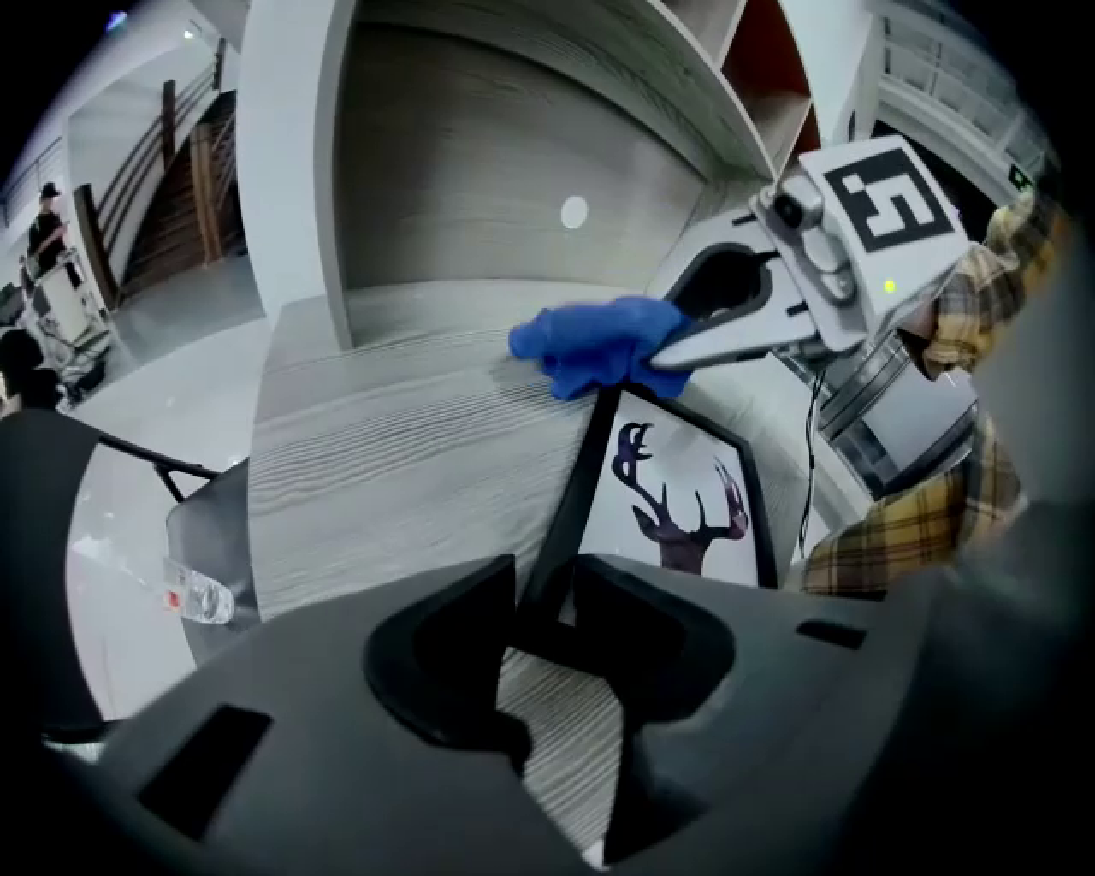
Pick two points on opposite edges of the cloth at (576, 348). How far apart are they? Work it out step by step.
True span ≈ 8.9 cm
Opposite edges: (510, 350), (659, 346)
Span in the image = sqrt((659 - 510)^2 + (350 - 346)^2) = 149 px
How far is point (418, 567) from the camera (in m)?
0.100
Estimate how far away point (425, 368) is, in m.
0.180
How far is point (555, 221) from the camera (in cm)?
31.2
